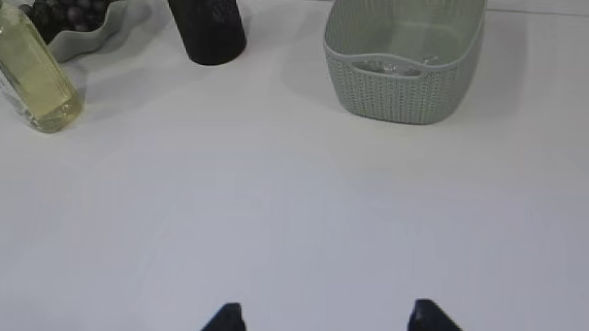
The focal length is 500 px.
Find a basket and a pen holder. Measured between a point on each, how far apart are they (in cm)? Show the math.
Basket: pixel (402, 40), depth ~ 63.8 cm
Pen holder: pixel (207, 18), depth ~ 59.2 cm
Gap in the image plane ~ 23.4 cm
Depth gap = 63.8 - 59.2 = 4.6 cm
Total distance = sqrt(gap in the image plane**2 + depth gap**2) = sqrt(23.4**2 + 4.6**2) = 23.8 cm
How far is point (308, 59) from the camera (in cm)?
63.7
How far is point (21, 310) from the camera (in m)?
0.467
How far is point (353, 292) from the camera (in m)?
0.450
